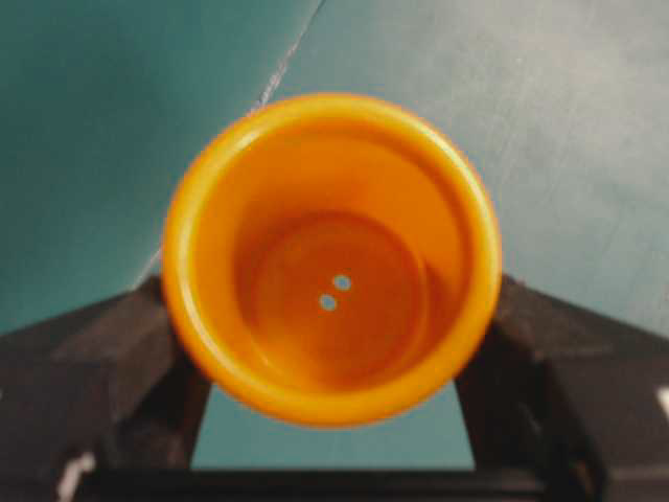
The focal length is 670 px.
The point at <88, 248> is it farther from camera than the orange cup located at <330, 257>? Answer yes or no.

yes

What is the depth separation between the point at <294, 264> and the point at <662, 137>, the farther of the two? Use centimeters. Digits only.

19.9

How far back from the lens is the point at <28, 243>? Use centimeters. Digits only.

33.2

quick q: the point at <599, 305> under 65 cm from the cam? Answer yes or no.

yes

